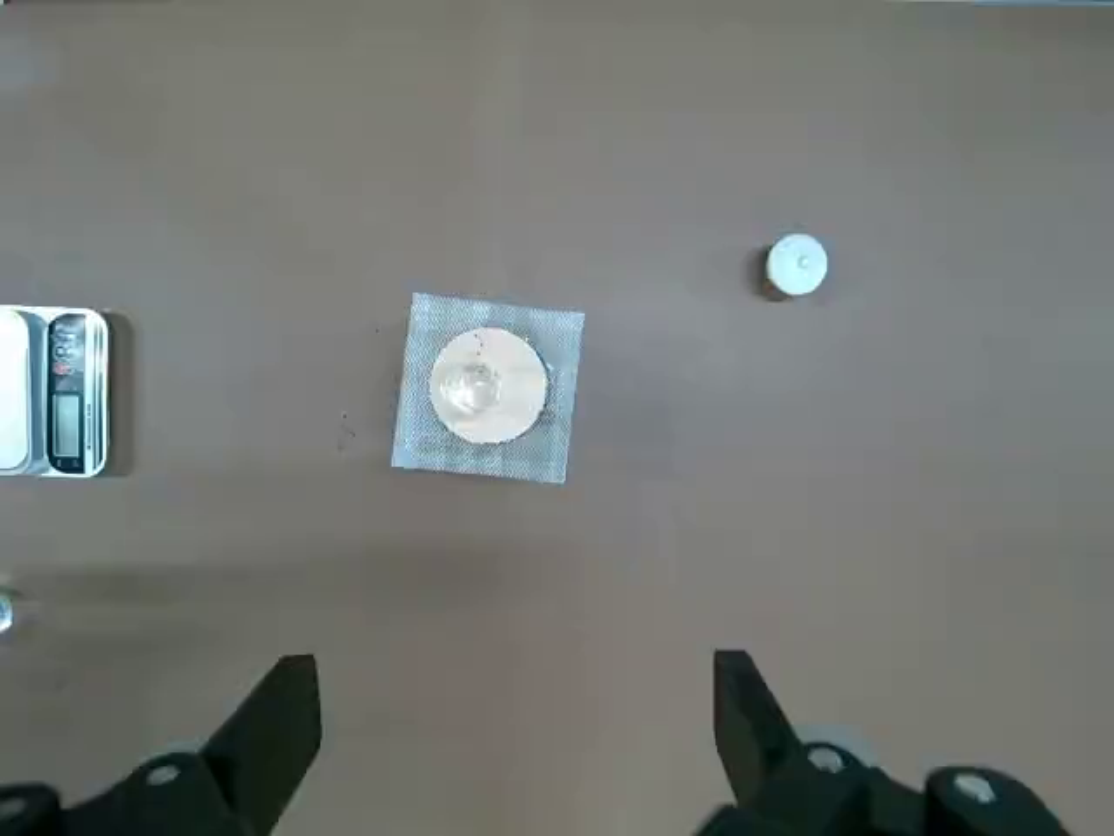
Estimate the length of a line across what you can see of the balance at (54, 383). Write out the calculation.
Actual size ≈ 14.5 cm
Edge pixels: (54, 309), (54, 476)
Size in pixels = 476 - 309 = 167 px
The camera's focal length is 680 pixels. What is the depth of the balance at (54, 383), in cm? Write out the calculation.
Distance from the camera = focal length × actual size / size in pixels = 680 × 14.5 / 167 = 59.0 cm
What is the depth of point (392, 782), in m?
0.625
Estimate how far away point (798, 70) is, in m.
0.597
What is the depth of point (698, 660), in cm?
62.1
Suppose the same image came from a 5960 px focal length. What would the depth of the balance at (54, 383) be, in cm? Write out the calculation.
Distance from the camera = focal length × actual size / size in pixels = 5960 × 14.5 / 167 = 517.5 cm
